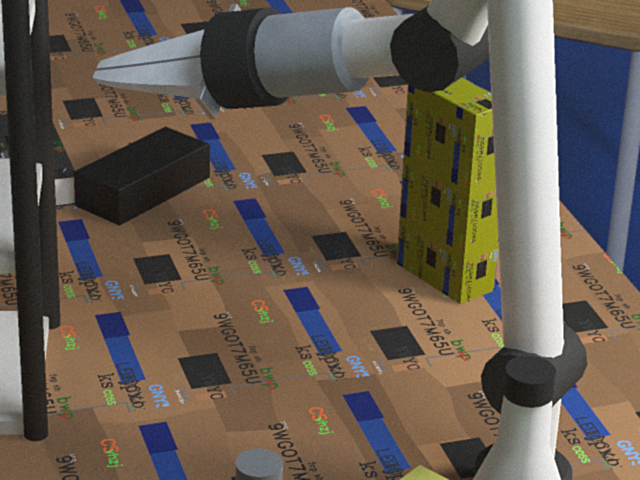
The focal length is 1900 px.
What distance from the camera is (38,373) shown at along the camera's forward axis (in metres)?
1.40

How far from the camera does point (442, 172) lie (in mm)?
1589

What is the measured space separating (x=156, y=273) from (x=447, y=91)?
0.991 feet

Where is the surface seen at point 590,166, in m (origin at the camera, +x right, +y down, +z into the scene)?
(0.478, -0.130, 3.347)

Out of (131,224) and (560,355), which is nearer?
(560,355)

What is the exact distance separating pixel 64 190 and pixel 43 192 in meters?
0.24

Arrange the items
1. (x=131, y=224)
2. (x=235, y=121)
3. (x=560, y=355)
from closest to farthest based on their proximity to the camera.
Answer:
(x=560, y=355) → (x=131, y=224) → (x=235, y=121)

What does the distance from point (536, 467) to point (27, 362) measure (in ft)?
1.43

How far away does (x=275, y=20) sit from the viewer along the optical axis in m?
1.35

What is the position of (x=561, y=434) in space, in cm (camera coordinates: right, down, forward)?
(18.6, 15.0, 146.3)

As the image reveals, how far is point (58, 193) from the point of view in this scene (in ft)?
5.72

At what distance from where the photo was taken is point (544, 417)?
1.12 metres

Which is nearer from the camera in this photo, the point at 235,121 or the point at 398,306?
the point at 398,306

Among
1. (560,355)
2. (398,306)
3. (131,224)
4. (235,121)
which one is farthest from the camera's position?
(235,121)

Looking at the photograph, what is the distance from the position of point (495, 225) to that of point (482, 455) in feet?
0.95

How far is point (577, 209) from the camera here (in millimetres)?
3207

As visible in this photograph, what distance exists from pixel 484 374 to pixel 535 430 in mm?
193

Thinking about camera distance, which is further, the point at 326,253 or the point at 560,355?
the point at 326,253

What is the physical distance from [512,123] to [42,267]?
47.6 centimetres

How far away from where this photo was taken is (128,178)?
5.650 feet

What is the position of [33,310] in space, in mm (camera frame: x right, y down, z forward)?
(-208, 51, 1374)

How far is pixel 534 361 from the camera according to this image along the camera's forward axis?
3.705 ft

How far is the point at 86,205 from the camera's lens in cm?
173.8
